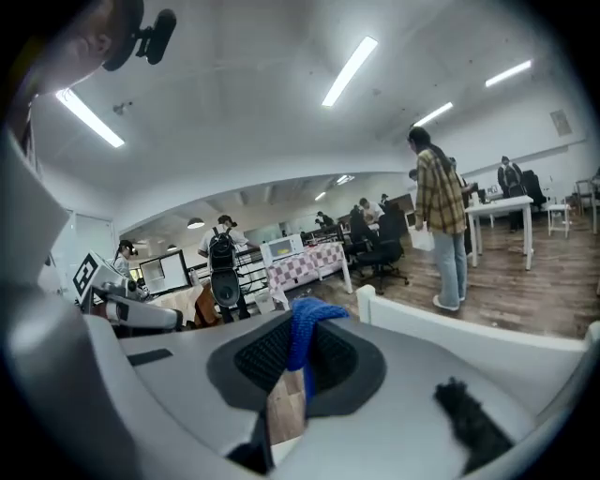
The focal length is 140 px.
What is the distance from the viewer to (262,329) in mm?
77

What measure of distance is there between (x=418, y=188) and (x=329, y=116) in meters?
3.10

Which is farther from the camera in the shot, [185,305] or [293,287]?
[293,287]

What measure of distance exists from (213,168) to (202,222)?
1.91 meters

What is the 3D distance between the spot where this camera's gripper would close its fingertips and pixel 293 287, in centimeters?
262.4

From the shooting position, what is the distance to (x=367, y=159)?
132.35 inches

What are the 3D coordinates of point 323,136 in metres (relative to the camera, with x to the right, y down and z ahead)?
(0.530, -2.535, 2.969)

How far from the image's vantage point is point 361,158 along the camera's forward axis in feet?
10.78

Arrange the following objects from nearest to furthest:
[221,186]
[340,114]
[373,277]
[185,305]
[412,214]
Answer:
[185,305] < [373,277] < [221,186] < [340,114] < [412,214]

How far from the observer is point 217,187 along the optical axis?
7.329 ft

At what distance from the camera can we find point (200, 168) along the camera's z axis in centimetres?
213.0

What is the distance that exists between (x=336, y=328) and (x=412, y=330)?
0.579 feet

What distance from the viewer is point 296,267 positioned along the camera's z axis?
154.8 centimetres

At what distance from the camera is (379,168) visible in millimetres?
3470

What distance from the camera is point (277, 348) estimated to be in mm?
82

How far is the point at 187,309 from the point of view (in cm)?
123.4

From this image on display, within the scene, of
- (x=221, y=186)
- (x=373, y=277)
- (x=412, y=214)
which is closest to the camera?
(x=373, y=277)

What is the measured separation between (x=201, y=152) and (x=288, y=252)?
102.32 inches

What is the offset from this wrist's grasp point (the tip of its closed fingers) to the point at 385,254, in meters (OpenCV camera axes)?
(1.079, 0.135, 1.541)

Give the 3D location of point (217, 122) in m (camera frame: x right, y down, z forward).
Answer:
(-1.717, -2.401, 2.114)

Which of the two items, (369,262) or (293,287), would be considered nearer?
(369,262)

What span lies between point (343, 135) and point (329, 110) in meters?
0.88

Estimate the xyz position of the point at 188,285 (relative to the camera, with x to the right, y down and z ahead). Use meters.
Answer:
(-1.328, 0.534, 1.347)

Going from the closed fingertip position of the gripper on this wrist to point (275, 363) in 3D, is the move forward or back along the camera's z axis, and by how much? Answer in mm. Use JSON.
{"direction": "back", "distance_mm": 28}

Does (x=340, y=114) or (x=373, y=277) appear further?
(x=340, y=114)

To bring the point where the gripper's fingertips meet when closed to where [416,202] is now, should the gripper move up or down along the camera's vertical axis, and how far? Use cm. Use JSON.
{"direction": "up", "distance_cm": 35.9}

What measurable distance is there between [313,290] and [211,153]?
3.21 meters
